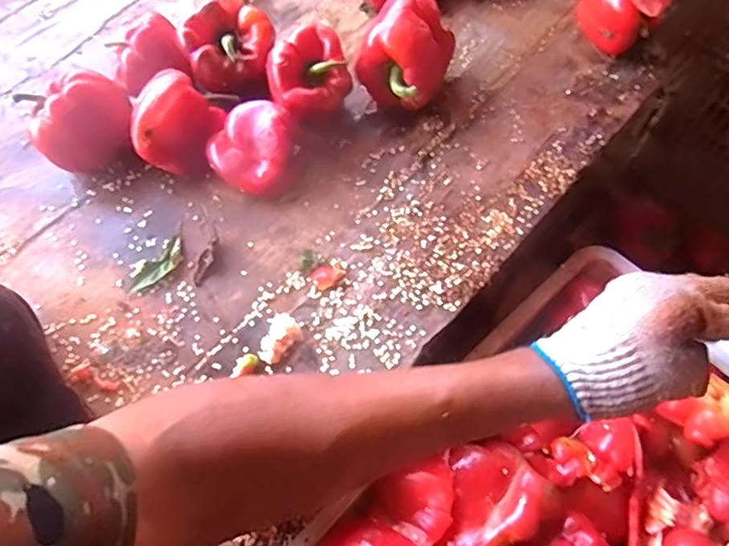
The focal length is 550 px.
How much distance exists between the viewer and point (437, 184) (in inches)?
22.60

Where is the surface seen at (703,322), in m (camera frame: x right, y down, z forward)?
(0.202, 0.029, 0.322)

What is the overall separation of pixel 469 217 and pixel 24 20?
0.63m

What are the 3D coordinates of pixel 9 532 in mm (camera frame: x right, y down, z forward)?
(-128, 94, 206)

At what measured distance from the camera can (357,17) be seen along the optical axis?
0.69 m

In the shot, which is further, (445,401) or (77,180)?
(77,180)

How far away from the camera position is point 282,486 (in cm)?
29.9

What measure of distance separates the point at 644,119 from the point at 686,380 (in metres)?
0.67

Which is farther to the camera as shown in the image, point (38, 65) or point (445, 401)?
point (38, 65)

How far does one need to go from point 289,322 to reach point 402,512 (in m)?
0.20

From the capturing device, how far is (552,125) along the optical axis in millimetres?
602

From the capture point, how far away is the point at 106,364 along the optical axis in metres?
0.51

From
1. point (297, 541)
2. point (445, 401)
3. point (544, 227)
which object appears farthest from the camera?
point (544, 227)

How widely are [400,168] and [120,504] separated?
42.7cm

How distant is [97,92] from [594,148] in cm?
52.3

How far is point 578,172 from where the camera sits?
0.58 metres

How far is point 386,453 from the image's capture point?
0.32 metres

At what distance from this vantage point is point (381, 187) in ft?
1.89

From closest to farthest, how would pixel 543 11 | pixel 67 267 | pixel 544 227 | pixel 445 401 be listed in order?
pixel 445 401 < pixel 67 267 < pixel 543 11 < pixel 544 227

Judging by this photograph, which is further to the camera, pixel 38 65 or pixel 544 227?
pixel 544 227

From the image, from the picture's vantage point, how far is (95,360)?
0.51 m

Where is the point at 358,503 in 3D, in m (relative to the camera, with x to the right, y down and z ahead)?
(-0.006, 0.216, 0.520)

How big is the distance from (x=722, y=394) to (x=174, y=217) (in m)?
0.56
